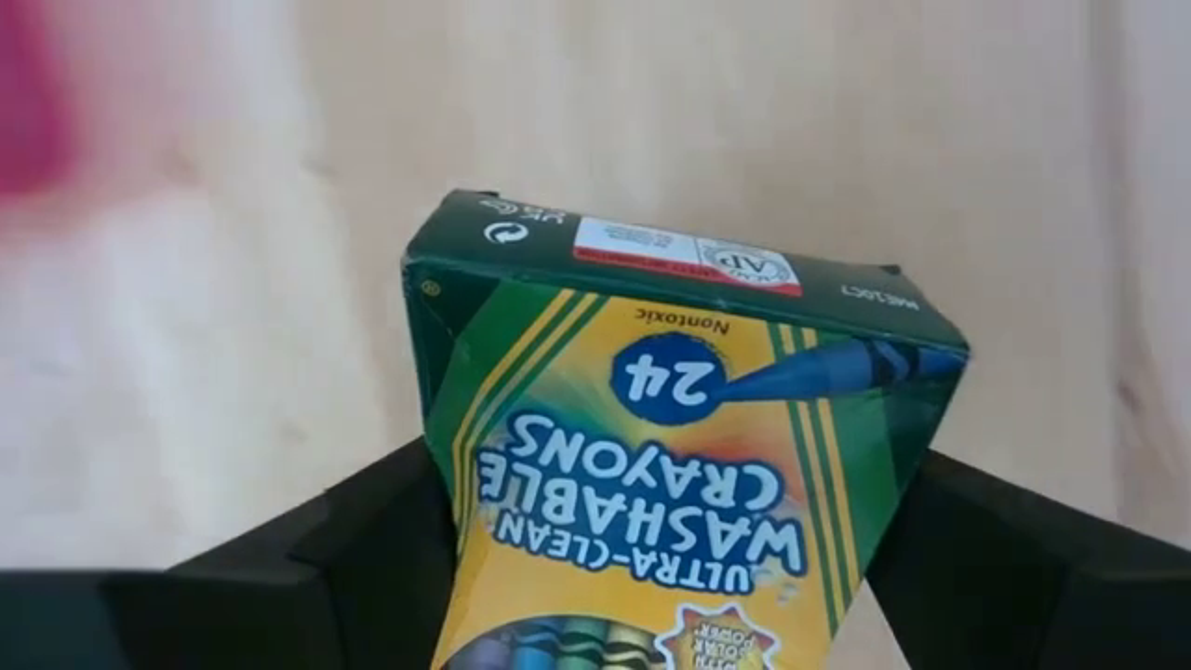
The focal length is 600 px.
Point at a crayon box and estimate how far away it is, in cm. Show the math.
Pixel: (689, 388)
Opposite edges: (425, 430), (935, 430)
Apparent size = 935 - 425 = 510 px
Physical size ~ 6.7 cm
Distance from the camera = focal length * physical size / apparent size = 600 * 6.7 / 510 = 7.9 cm
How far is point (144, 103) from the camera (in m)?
0.179
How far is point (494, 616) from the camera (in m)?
0.097
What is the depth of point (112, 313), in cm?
19.8
